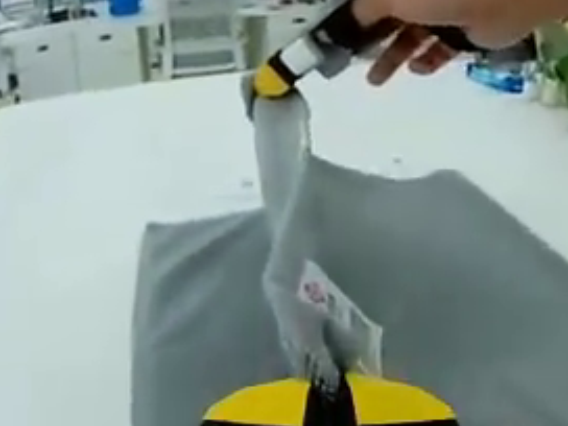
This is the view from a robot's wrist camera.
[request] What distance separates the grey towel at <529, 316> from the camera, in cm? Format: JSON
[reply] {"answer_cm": 30.4}
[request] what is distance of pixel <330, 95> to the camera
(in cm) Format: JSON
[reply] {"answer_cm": 84.3}
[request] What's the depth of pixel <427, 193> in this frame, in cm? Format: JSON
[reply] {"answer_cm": 48.7}
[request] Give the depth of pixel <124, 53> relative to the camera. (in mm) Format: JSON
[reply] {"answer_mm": 2375}
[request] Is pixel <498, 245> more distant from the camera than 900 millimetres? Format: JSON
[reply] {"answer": false}
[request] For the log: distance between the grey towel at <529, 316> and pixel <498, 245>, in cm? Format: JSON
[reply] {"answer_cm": 10.3}
